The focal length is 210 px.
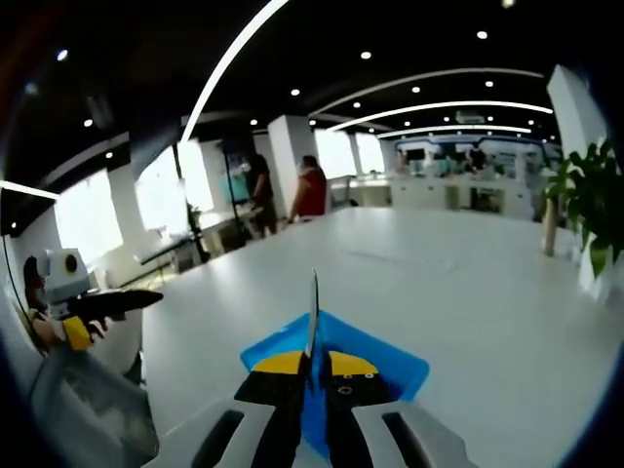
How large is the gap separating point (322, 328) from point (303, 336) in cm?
2.9

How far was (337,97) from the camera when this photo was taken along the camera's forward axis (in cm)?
316.7

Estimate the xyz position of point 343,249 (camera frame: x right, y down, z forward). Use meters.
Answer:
(0.086, -0.005, 0.611)

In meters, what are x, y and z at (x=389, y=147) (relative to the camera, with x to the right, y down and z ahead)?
(2.180, -3.007, 5.227)

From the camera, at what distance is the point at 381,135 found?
522.8 cm

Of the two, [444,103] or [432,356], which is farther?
[444,103]

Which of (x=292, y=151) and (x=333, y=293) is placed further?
(x=292, y=151)

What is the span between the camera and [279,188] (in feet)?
14.925

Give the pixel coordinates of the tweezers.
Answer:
[312, 310]

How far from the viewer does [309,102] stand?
333.6cm

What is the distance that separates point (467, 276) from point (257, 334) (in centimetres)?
41.8

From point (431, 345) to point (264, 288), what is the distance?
36.8 centimetres

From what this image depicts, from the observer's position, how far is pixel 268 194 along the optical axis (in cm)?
252.5

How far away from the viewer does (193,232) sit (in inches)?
30.30

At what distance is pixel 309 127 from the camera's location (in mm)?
3928

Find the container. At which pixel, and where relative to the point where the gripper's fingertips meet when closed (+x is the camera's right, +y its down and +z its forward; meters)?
[396,365], offset (0.079, 0.055, 0.051)

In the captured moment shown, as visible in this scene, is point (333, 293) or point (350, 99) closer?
point (333, 293)

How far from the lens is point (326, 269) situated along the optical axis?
0.505 m

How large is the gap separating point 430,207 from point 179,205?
8.259 ft
